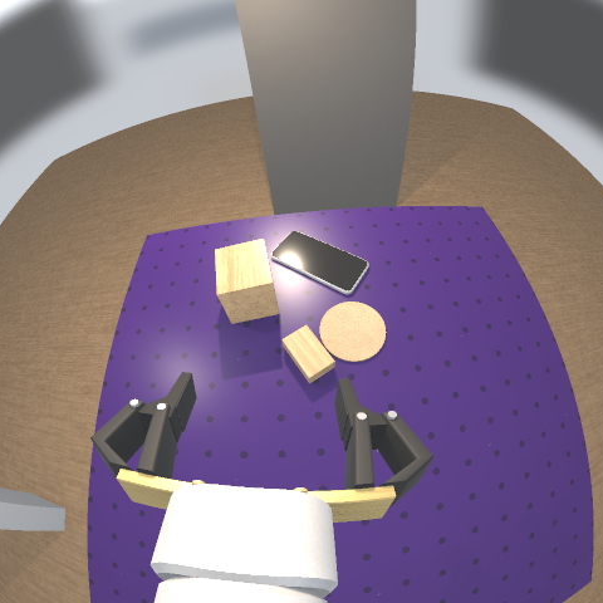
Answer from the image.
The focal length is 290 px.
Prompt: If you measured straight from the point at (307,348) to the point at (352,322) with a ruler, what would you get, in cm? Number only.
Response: 8.4

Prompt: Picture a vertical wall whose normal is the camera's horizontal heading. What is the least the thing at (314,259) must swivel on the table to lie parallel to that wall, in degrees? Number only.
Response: 34

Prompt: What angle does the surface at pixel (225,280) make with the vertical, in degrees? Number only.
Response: 90

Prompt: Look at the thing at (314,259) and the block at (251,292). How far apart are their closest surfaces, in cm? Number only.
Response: 2.3

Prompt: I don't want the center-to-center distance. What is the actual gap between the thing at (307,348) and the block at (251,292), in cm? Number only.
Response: 5.0

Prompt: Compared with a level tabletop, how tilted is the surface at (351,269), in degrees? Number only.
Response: 0

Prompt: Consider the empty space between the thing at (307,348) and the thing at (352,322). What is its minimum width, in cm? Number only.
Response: 0.7

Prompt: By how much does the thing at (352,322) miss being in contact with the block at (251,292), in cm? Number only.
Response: 6.4

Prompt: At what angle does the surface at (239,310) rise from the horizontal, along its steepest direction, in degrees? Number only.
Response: 90

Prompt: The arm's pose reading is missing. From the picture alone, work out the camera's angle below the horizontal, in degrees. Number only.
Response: 56

